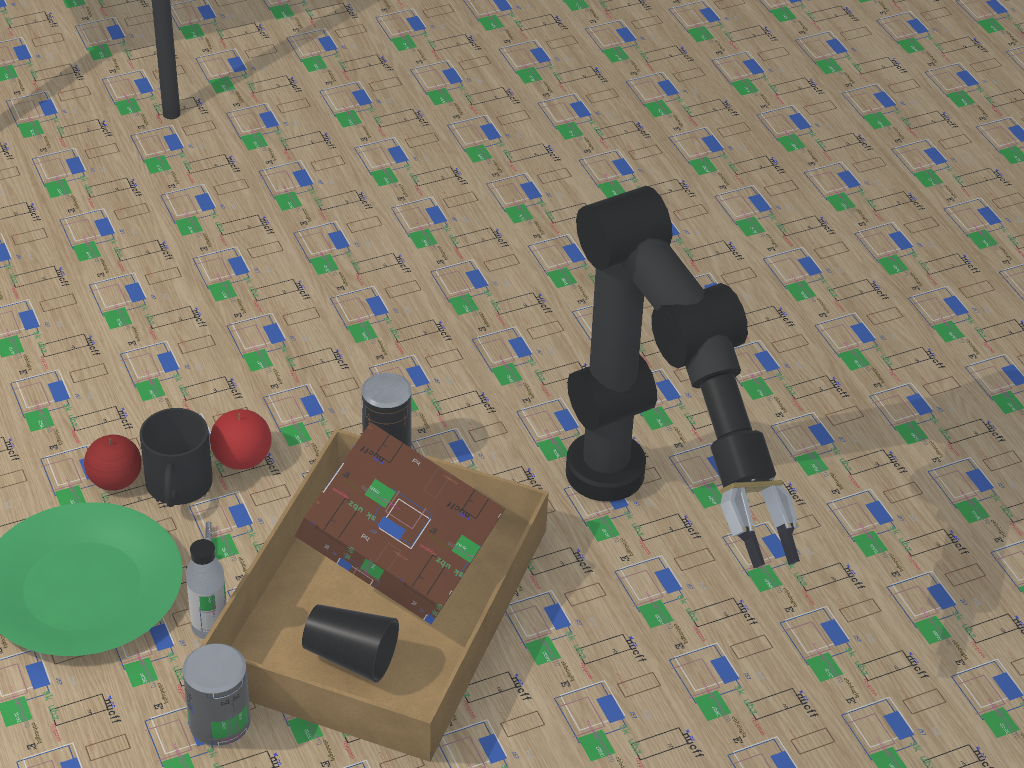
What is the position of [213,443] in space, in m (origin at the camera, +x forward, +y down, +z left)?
(2.971, 0.079, 0.395)

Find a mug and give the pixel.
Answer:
[176,456]

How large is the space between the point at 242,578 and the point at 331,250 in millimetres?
714

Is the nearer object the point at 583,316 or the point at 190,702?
the point at 190,702

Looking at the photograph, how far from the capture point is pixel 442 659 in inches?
109.52

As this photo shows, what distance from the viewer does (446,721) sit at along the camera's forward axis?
2.697m

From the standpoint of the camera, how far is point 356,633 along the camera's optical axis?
2711 millimetres

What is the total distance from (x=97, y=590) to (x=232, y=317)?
53.4cm

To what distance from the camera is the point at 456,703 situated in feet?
8.930

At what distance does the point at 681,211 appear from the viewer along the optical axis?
3420 mm

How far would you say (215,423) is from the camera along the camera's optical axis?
2981 mm

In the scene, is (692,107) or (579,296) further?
(692,107)

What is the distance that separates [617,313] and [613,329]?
2.7 centimetres

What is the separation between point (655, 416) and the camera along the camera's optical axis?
310.2 cm

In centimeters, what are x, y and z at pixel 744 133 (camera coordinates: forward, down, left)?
(356.3, -39.8, -36.9)

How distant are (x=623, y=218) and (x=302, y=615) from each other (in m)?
0.647

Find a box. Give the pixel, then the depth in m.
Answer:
(399, 522), 2.747 m

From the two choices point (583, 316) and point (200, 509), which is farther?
point (583, 316)

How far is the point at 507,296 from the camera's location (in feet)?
10.729
